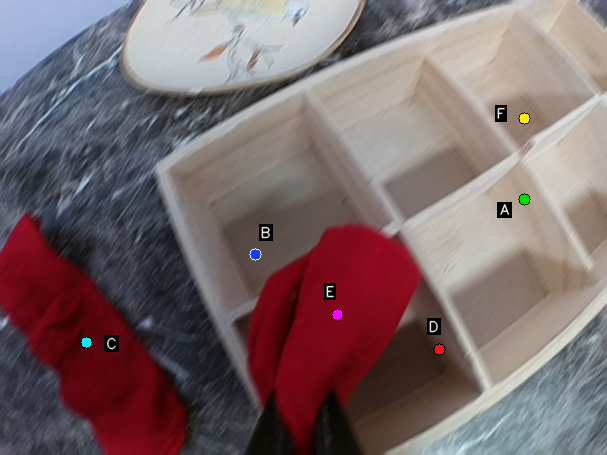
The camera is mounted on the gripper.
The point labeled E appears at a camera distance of 87 mm.
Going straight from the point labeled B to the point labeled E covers 95 mm.
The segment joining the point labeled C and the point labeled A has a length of 269 mm.
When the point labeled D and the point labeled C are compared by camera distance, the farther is the point labeled C.
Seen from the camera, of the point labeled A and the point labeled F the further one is the point labeled F.
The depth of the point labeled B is 175 mm.
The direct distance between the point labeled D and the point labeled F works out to 158 mm.
